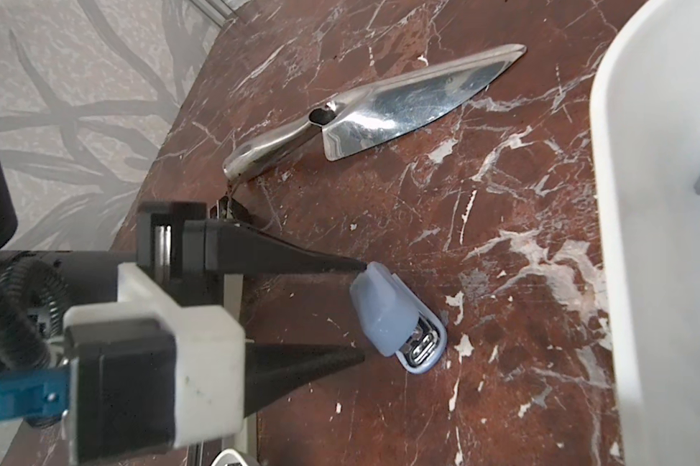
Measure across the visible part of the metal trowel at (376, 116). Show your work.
Actual size ≈ 4.3 cm
Edge pixels: (366, 85), (385, 142)
Size in the image = √((385 − 366)² + (142 − 85)²) = 60 px
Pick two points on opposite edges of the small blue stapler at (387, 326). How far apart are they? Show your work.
Actual size ≈ 3.0 cm
Edge pixels: (371, 343), (417, 298)
Size in the image = √((417 − 371)² + (343 − 298)²) = 64 px
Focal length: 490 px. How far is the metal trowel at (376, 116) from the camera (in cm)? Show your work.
Depth = focal length × actual size ÷ size in the image = 490 × 4.3 ÷ 60 = 35.1 cm
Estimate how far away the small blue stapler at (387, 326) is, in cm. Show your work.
Depth = focal length × actual size ÷ size in the image = 490 × 3.0 ÷ 64 = 23.0 cm
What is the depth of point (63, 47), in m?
0.70
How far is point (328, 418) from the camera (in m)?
0.27
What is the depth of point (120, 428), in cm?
12.6
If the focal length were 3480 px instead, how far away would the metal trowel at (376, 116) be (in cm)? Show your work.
Depth = focal length × actual size ÷ size in the image = 3480 × 4.3 ÷ 60 = 249.4 cm
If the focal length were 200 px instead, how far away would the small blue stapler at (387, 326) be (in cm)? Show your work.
Depth = focal length × actual size ÷ size in the image = 200 × 3.0 ÷ 64 = 9.4 cm
